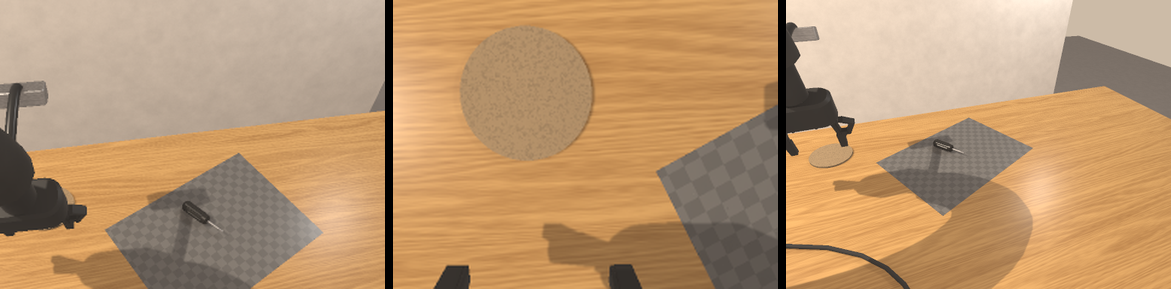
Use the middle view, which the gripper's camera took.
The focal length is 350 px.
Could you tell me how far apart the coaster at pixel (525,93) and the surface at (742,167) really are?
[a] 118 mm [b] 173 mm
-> [b]
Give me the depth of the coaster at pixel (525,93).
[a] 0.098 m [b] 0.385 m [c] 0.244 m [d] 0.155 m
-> [c]
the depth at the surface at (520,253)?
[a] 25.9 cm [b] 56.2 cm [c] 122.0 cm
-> [a]
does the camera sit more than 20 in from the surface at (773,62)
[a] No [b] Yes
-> [a]
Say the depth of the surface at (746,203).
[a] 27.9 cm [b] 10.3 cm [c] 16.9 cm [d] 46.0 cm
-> [a]
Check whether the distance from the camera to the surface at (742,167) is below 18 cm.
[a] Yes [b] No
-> [b]
